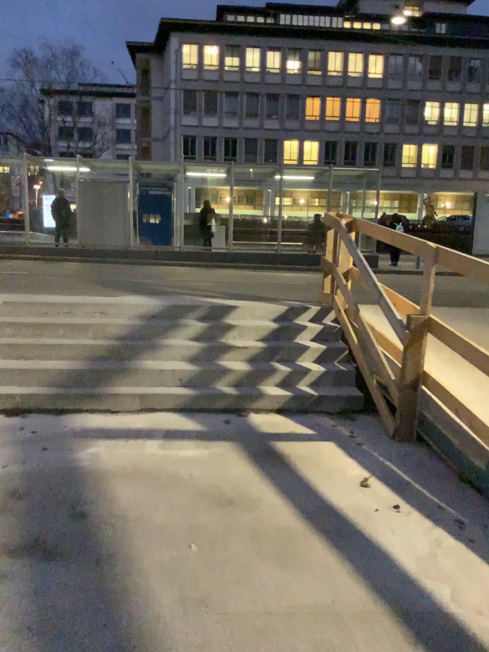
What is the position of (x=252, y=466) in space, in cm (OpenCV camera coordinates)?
(6, 101, 369)

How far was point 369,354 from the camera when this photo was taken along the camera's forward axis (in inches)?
192

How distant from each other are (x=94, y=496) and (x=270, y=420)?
190cm

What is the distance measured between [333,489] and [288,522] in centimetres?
55

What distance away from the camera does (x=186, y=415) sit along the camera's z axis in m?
4.72

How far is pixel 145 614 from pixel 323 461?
1949mm

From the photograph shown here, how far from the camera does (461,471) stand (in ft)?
11.7

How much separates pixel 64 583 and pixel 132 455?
1466 mm

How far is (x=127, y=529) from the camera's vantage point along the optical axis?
2789 millimetres

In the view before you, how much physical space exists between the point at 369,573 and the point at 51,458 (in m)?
2.26

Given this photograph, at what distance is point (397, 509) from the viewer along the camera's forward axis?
312 cm

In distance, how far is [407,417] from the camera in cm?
417

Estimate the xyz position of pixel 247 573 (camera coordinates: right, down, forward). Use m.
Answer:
(0.02, 1.15, 2.45)

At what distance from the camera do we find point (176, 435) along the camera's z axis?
13.9 feet

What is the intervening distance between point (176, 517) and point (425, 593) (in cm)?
131

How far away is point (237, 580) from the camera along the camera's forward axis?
239 cm

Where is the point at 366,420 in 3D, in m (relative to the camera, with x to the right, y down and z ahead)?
(1.08, 0.89, 4.74)

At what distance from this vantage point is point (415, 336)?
4.02 m
